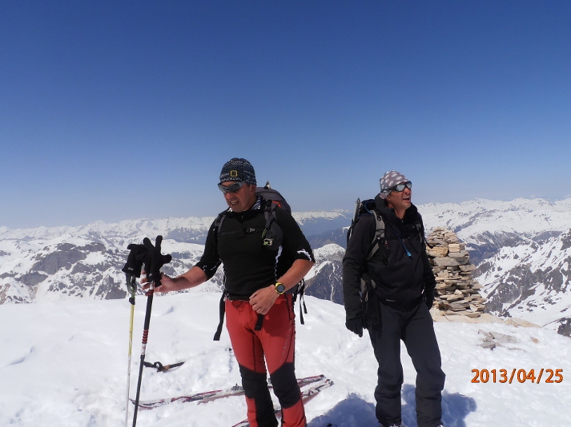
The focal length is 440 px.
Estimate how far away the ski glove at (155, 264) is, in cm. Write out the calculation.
Endpoints: (157, 236), (159, 285)
Physical size ≈ 25.7 cm
Apparent size = √((159 - 157)² + (285 - 236)²) = 49 px
Depth = focal length · physical size / apparent size = 440 · 25.7 / 49 = 230.8 cm
